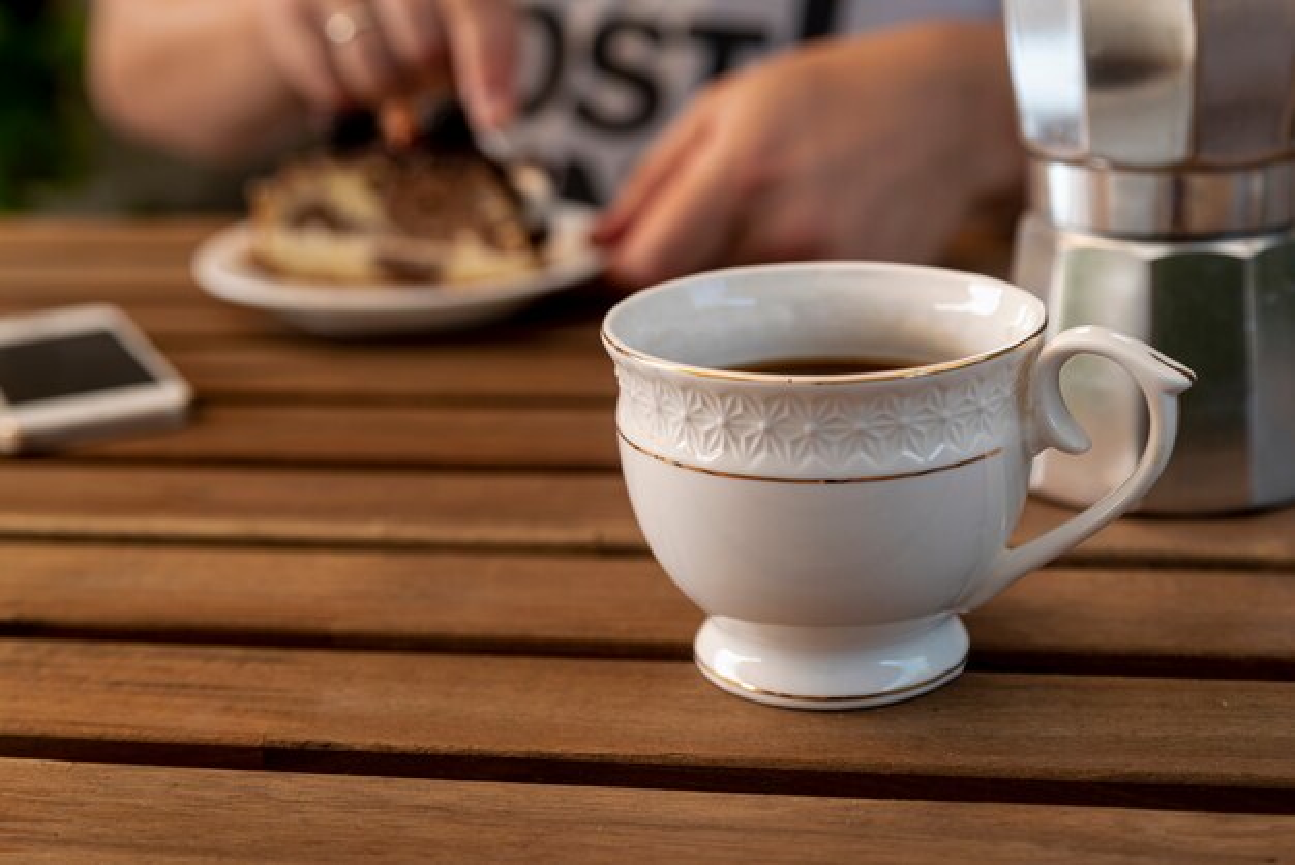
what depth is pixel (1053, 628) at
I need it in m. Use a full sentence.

The distance between the lens and pixel (1053, 628) is 0.652 m.

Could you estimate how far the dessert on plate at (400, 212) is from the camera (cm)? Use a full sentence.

In camera coordinates, the dessert on plate at (400, 212) has a depth of 97.8 cm.

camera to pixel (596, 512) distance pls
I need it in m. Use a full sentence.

The distance from the camera to pixel (596, 512) is 0.731 m.

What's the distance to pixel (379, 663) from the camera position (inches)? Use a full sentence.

The range from the camera to pixel (379, 663) is 25.5 in.

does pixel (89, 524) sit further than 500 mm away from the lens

Yes

